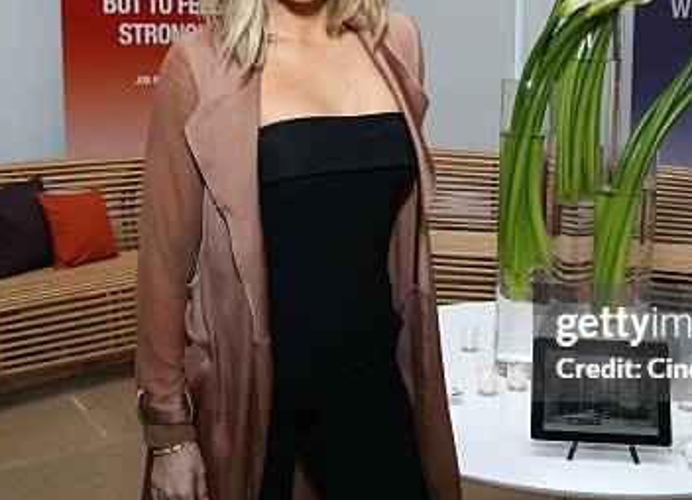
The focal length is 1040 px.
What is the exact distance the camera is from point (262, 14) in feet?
5.14

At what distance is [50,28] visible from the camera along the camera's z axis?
6.15m

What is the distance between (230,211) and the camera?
59.8 inches

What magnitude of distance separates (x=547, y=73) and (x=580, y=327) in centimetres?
56

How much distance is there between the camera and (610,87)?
218cm

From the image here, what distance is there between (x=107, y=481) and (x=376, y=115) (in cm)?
249

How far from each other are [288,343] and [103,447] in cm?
265

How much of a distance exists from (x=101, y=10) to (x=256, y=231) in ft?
14.1

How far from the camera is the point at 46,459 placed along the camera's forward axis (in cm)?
395

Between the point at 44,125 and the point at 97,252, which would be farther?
the point at 44,125

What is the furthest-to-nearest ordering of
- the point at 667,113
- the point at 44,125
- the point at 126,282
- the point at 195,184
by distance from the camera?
the point at 44,125
the point at 126,282
the point at 667,113
the point at 195,184

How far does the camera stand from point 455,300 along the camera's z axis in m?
4.84

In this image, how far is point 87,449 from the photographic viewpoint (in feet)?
13.2

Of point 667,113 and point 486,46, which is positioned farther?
point 486,46

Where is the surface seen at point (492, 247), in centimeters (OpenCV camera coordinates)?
(71, -1, 499)

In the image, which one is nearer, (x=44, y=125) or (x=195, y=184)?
(x=195, y=184)

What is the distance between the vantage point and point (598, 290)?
2.22 metres

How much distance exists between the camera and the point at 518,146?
2.24 metres

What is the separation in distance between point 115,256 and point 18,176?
0.58m

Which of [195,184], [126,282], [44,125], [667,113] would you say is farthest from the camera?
[44,125]

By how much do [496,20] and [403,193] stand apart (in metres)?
5.29

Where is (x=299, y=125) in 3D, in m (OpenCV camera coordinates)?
(-0.07, -0.19, 1.58)

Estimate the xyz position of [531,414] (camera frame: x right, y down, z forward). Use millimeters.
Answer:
(376, 332, 2091)
